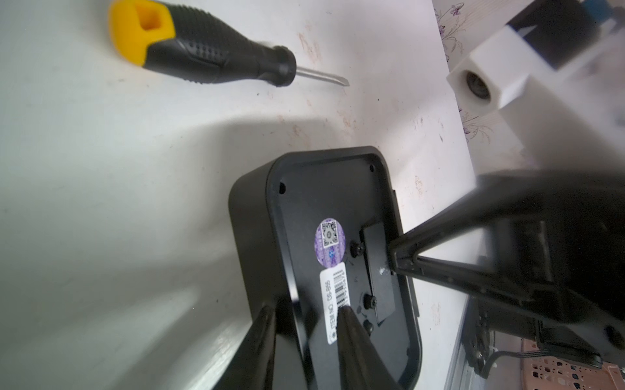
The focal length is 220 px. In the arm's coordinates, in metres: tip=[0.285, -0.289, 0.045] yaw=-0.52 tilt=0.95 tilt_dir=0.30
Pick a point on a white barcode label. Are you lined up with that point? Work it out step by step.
White barcode label: at (333, 277)
Going straight down, the gripper lands at: (309, 315)
Error right in the image ≈ 0.013 m
Error up in the image ≈ 0.014 m
Image right, in the arm's axes = (cos(yaw), sin(yaw)) = (cos(-0.52), sin(-0.52)) = (0.868, -0.497)
Image up, in the arm's axes = (-sin(yaw), cos(yaw)) = (0.497, 0.868)
Move = error right × image right + error up × image up = 0.013 × (0.868, -0.497) + 0.014 × (0.497, 0.868) = (0.018, 0.006) m
New position = tip + move = (0.285, -0.289) + (0.018, 0.006) = (0.303, -0.283) m
Length of the move = √(0.018² + 0.006²) = 0.019 m
Lined up (within 0.02 m)? 0.019 < 0.02, so yes
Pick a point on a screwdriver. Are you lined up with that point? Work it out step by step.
Screwdriver: at (172, 39)
Going straight down, the gripper lands at: (309, 315)
Error right in the image ≈ -0.058 m
Error up in the image ≈ 0.098 m
Image right, in the arm's axes = (cos(yaw), sin(yaw)) = (cos(-0.52), sin(-0.52)) = (0.868, -0.497)
Image up, in the arm's axes = (-sin(yaw), cos(yaw)) = (0.497, 0.868)
Move = error right × image right + error up × image up = -0.058 × (0.868, -0.497) + 0.098 × (0.497, 0.868) = (-0.002, 0.114) m
New position = tip + move = (0.285, -0.289) + (-0.002, 0.114) = (0.283, -0.175) m
Length of the move = √((-0.002)² + 0.114²) = 0.114 m
Lined up (within 0.02 m)? 0.114 ≥ 0.02, so no
